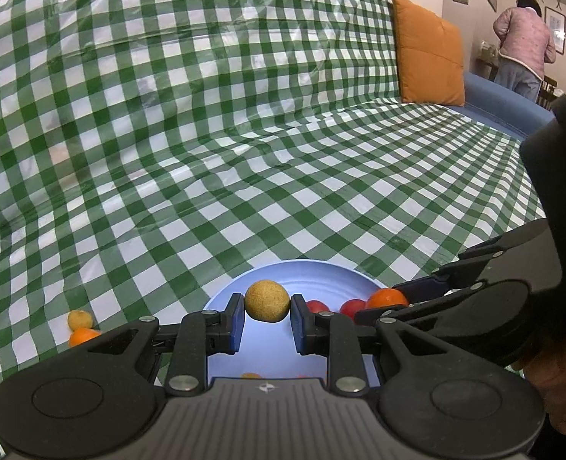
the orange cushion at pixel (429, 53) minus the dull yellow round fruit at pixel (266, 300) depth (cm) ... 70
distance camera to the surface at (96, 121) (cm) ... 38
estimated 3D distance, the surface at (422, 365) to the dull yellow round fruit at pixel (266, 300) (cm) ... 9
sensor-to-surface at (455, 69) distance (cm) ... 94
nearer of the surface at (307, 155) and the surface at (373, 136) ... surface at (307, 155)
camera range to the surface at (377, 21) (cm) ... 74
distance to the surface at (40, 290) minus distance to the surface at (422, 365) (cm) ... 20
